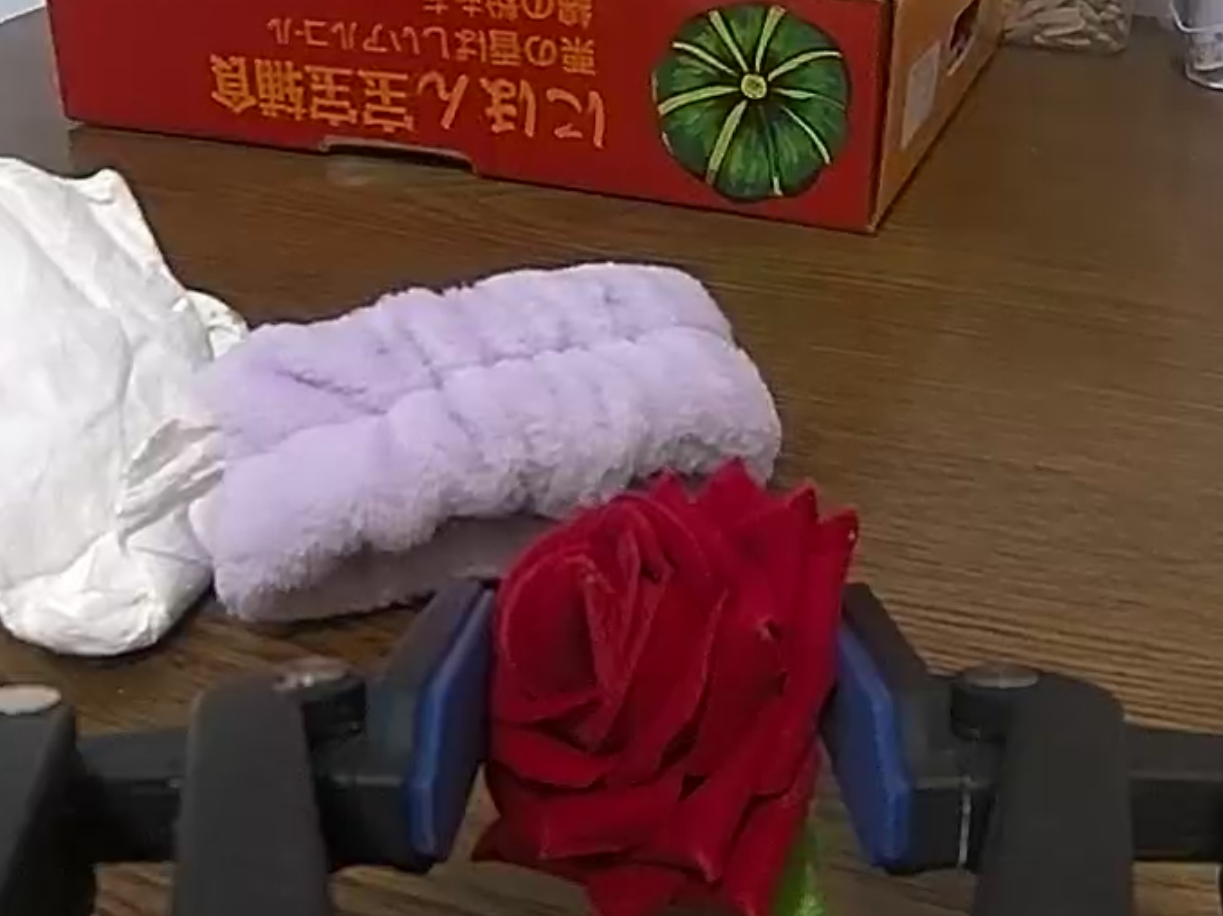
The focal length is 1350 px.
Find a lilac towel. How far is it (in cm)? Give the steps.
Pixel: (397, 419)
Endpoints: (214, 491), (749, 360)
Span in the image = √((749 - 214)² + (491 - 360)²) = 551 px
Physical span ≈ 9.6 cm
Depth = focal length × physical span / span in the image = 1350 × 9.6 / 551 = 23.5 cm
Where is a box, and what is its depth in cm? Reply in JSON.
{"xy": [358, 4], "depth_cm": 41.1}
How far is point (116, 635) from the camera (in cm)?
20.7
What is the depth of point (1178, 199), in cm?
41.3
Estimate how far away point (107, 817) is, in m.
0.087
